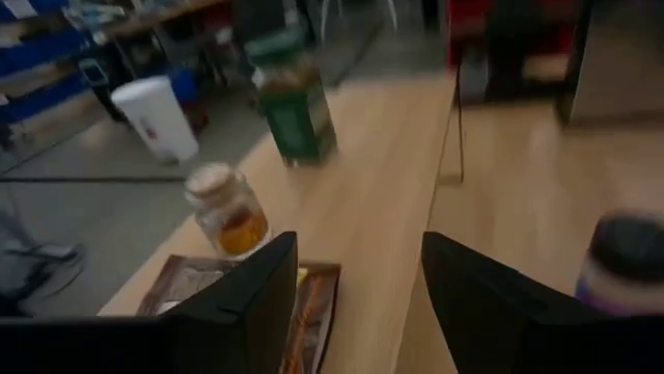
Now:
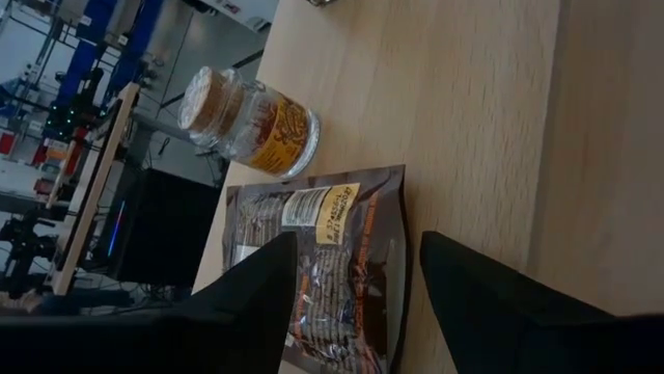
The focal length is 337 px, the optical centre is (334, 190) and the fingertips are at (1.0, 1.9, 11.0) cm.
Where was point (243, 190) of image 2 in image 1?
[186, 260]
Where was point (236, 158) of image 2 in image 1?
[204, 228]
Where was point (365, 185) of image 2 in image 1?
[313, 274]
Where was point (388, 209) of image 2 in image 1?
[327, 288]
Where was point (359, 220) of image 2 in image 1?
[307, 293]
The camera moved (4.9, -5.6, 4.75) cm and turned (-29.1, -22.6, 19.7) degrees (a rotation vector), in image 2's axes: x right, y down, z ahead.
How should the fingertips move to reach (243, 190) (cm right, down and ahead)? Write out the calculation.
In image 1: (186, 260)
Lens distortion: small
Corrected for the turn = (186, 260) rotated by (29.1, 22.6, -19.7) degrees = (328, 108)
Disparity in x = 328 − 243 = 85 px
Pixels from centre = 328 − 334 = -6 px
Depth = (focal length × move right − pixels from centre × move ahead) / disparity = (337 × 4.9 − (-6) × 4.75) / 85 = (1651.3 − (-28.5)) / 85 = 1679.8 / 85 = 19.8 cm
Right of the camera = (x − centre x) × depth / focal length = (243 − 334) × 19.8 / 337 = -5.3 cm
Down from the camera = (y − centre y) × depth / focal length = (190 − 190) × 19.8 / 337 = 0.0 cm
From the fingertips = (right, down, depth) − fingertips = (-5.3, 0.0, 19.8) − (1.0, 1.9, 11.0) = (-6.3, -1.9, 8.8) cm
Between the fingers? no
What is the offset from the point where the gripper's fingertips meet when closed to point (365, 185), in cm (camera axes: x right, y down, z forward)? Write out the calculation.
In image 1: (313, 274)
Lens distortion: small
Corrected for the turn = (313, 274) rotated by (29.1, 22.6, -19.7) degrees = (452, 77)
Disparity in y = 77 − 185 = -108 px
Pixels from centre = 77 − 190 = -113 px
Depth = (focal length × move down − pixels from centre × move ahead) / disparity = (337 × (-5.6) − (-113) × 4.75) / (-108) = (-1887.2 − (-536.75)) / (-108) = -1350.45 / (-108) = 12.5 cm
Right of the camera = (x − centre x) × depth / focal length = (365 − 334) × 12.5 / 337 = 1.1 cm
Down from the camera = (y − centre y) × depth / focal length = (185 − 190) × 12.5 / 337 = -0.2 cm
From the fingertips = (right, down, depth) − fingertips = (1.1, -0.2, 12.5) − (1.0, 1.9, 11.0) = (0.1, -2.1, 1.5) cm
Between the fingers? no
